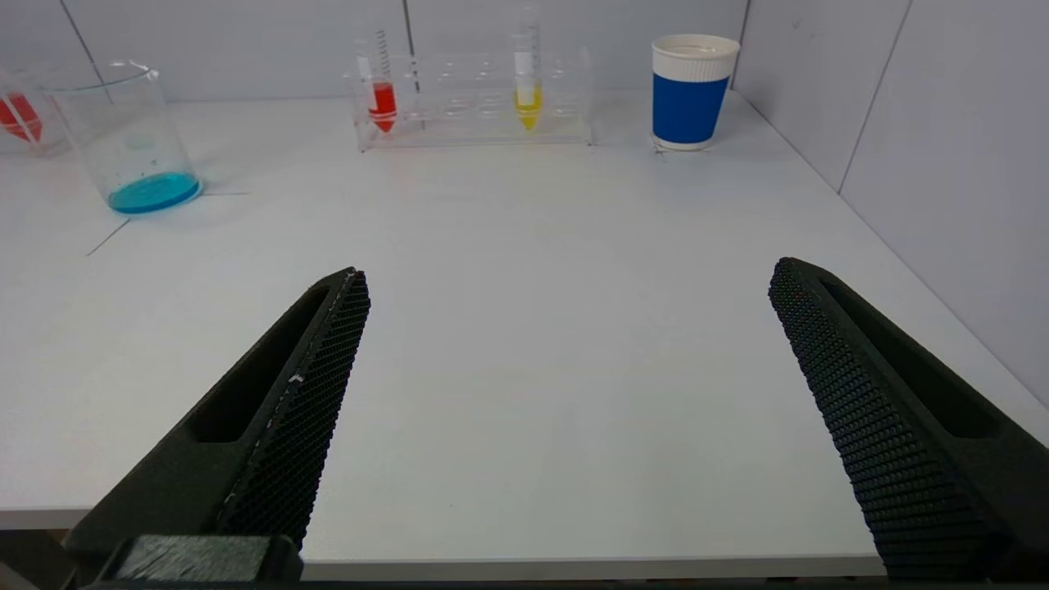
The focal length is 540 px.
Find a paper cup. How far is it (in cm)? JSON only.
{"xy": [693, 58], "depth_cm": 45.6}
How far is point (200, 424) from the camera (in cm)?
8.0
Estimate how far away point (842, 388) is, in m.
0.096
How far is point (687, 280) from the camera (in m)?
0.353
